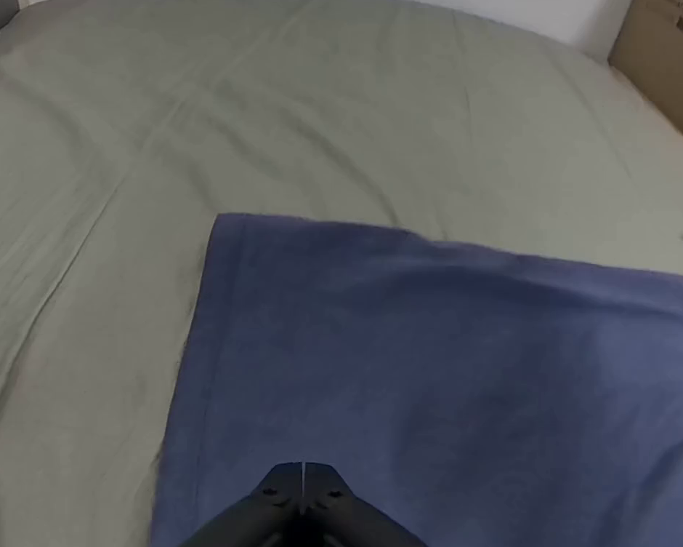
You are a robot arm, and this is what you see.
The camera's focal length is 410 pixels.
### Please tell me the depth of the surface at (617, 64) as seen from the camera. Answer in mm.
855 mm

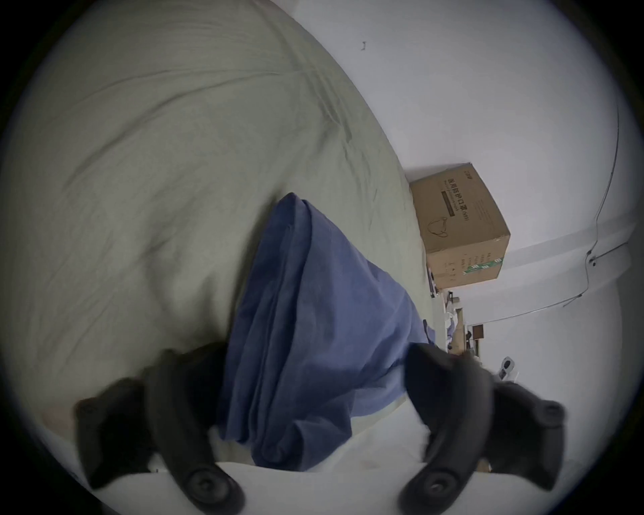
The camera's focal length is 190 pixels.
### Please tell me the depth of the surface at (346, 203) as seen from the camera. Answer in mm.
222 mm

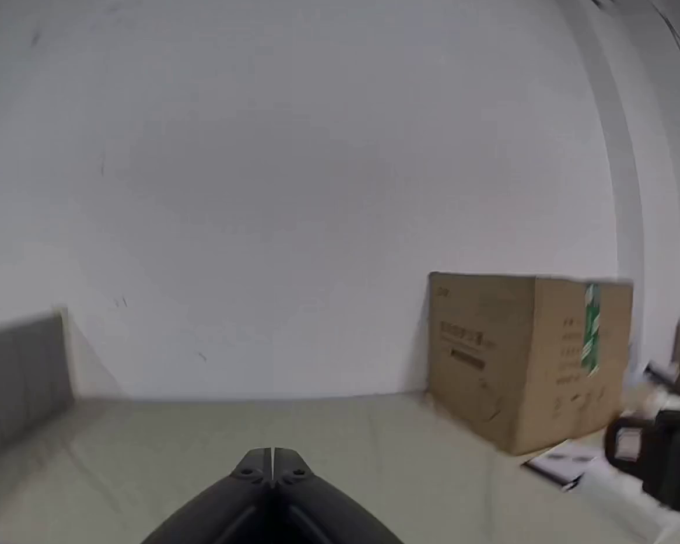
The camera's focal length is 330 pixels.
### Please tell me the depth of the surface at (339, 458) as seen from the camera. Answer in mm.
777 mm

